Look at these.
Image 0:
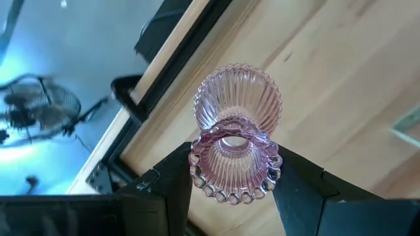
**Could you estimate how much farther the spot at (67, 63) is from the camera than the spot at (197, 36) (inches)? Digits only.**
42.0

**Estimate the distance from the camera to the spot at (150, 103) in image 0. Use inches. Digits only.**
13.3

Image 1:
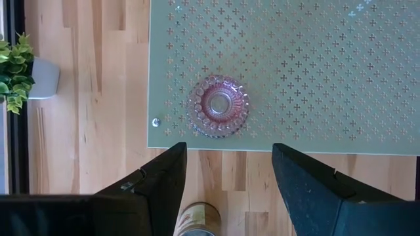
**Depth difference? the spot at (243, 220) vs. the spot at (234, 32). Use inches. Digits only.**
6.4

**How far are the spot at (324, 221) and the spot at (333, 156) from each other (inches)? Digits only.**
15.0

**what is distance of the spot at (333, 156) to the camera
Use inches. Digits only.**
15.5

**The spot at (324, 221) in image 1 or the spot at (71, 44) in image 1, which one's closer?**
spot at (324, 221) in image 1

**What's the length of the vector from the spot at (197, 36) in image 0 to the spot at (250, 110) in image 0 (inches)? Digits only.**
8.2

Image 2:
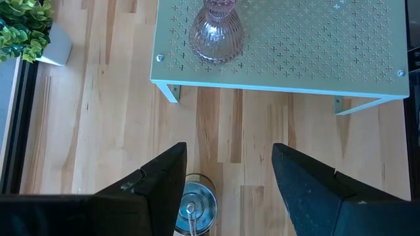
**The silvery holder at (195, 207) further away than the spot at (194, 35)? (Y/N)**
Y.

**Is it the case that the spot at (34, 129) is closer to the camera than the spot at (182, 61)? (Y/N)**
N.

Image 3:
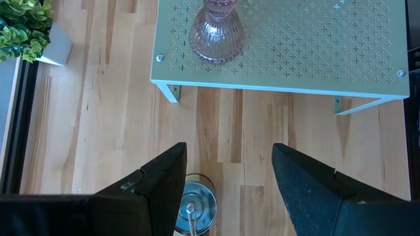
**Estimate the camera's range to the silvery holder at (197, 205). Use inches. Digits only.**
12.1

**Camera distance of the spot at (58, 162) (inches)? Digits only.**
15.6

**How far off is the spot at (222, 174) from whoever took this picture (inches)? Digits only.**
15.6

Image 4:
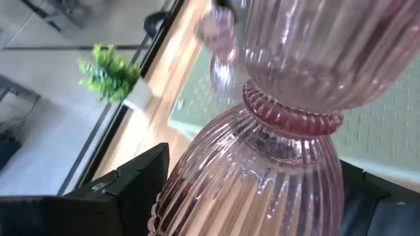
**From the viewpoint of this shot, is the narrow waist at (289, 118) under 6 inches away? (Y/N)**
Y.

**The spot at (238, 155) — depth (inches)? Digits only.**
2.7

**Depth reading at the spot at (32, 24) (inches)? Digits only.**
149.7

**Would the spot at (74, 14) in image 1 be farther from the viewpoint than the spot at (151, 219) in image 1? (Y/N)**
Y.

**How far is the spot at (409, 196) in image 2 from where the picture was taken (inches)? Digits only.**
15.5

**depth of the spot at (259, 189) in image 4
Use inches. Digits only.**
2.5

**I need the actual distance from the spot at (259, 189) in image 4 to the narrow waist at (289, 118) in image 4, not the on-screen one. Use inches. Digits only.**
0.9

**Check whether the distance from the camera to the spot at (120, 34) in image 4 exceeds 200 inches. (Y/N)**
N.

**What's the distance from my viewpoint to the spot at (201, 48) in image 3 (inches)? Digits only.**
9.0

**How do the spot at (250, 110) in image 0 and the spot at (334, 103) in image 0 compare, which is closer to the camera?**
spot at (250, 110) in image 0

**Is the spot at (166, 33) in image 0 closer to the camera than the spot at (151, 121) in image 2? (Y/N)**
Y.

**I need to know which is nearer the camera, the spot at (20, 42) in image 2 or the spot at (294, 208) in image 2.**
spot at (294, 208) in image 2

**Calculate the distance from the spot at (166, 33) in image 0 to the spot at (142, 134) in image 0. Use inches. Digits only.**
6.9

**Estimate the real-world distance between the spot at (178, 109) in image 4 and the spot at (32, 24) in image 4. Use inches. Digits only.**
199.0

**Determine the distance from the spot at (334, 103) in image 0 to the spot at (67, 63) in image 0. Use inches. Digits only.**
62.2

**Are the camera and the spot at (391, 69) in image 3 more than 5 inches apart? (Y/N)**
Y.

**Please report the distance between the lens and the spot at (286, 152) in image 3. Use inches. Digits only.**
3.6

